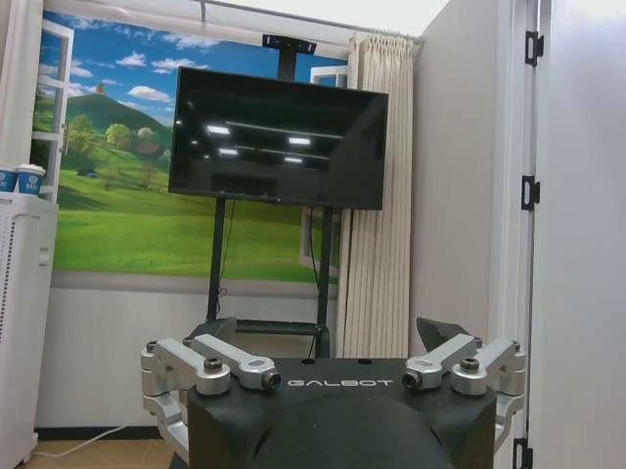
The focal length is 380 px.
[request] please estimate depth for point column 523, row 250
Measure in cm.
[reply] 135 centimeters
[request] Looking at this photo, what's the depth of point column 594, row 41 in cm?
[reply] 135 centimeters
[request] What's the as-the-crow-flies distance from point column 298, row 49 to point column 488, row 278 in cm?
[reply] 145 centimeters
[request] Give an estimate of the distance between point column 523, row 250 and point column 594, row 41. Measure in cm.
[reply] 78 centimeters
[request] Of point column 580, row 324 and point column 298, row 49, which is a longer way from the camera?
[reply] Point column 298, row 49
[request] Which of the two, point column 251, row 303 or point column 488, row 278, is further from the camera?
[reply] Point column 251, row 303
